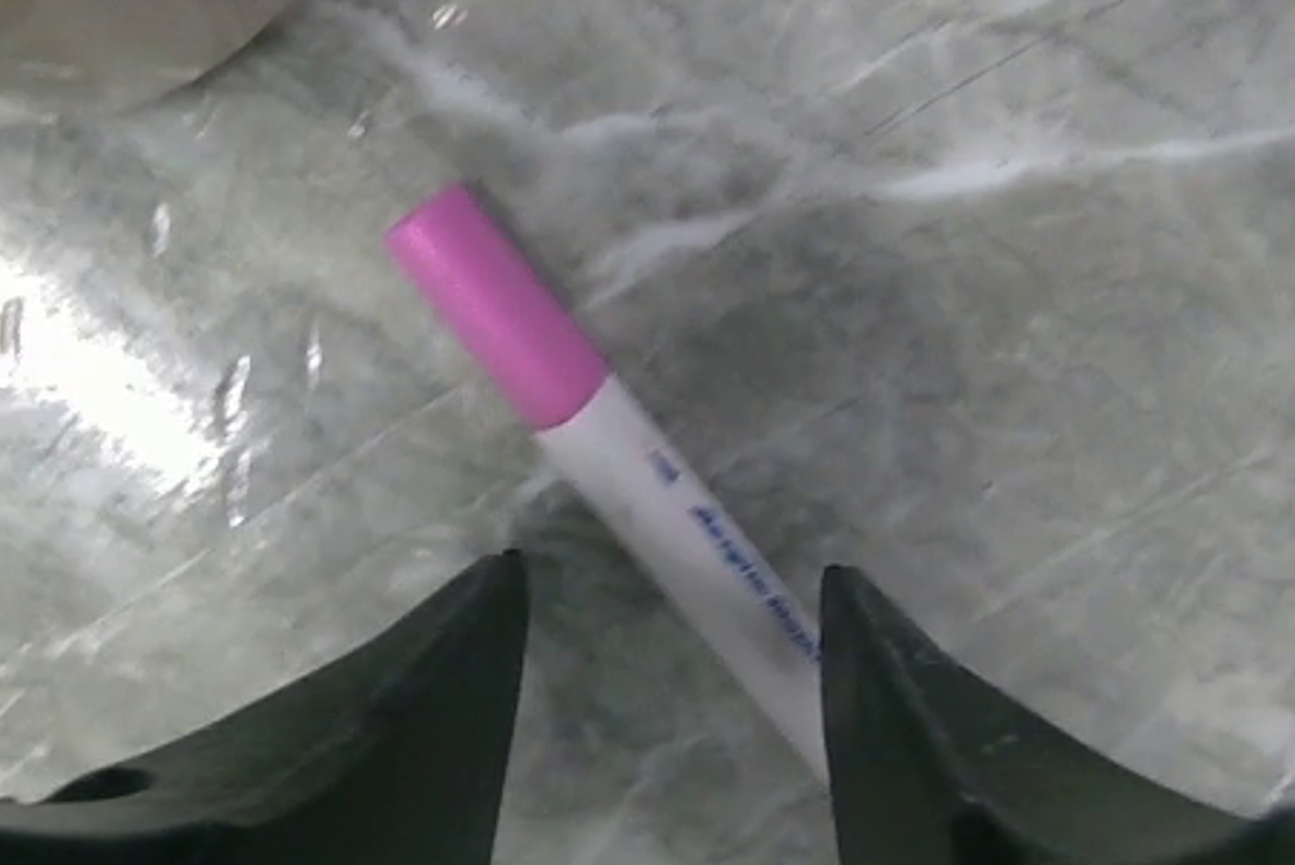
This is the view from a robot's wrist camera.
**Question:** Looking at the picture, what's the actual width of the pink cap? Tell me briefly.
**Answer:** Probably around 1.2 cm.

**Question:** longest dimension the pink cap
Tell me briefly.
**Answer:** Around 3.1 cm, longest side.

